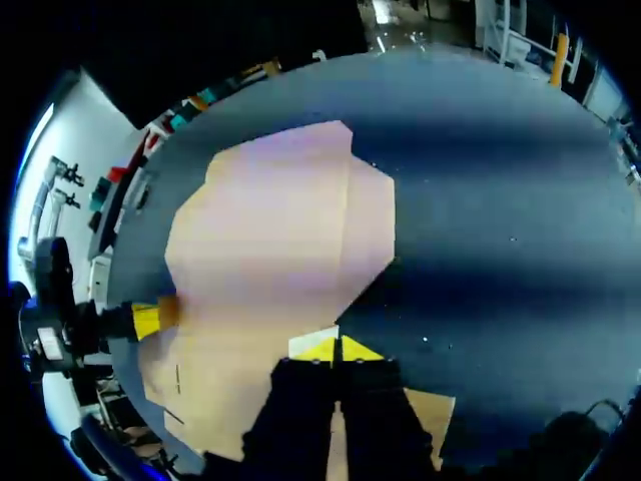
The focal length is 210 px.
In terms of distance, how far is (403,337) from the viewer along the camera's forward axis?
0.123 meters

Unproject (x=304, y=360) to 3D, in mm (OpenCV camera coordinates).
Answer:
(-13, 44, 81)

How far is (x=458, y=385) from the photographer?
10.3 cm

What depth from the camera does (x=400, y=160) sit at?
0.506 feet

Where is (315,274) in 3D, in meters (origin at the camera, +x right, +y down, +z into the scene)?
(-0.014, 0.012, 0.149)

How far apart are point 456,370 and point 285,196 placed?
18.8cm

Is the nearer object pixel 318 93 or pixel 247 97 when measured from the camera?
pixel 318 93

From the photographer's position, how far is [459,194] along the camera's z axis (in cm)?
13.4

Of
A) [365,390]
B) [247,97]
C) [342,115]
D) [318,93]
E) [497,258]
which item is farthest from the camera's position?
[247,97]

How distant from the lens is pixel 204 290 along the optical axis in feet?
0.583

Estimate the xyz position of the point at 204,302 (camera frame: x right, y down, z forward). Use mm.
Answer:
(-128, 44, 175)

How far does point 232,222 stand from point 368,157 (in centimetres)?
13.9

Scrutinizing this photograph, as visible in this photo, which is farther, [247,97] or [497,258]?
[247,97]

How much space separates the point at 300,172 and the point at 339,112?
9.0 cm

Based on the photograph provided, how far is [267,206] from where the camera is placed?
0.176 m

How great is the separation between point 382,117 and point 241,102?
274 mm

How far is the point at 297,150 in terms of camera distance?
0.185 metres

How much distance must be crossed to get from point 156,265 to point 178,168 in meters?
0.181

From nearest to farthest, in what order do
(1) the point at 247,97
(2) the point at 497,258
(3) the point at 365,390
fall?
1. (3) the point at 365,390
2. (2) the point at 497,258
3. (1) the point at 247,97

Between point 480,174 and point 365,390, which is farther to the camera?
point 480,174

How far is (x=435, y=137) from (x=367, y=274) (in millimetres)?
137

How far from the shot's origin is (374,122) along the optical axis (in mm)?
173

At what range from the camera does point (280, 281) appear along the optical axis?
0.155m
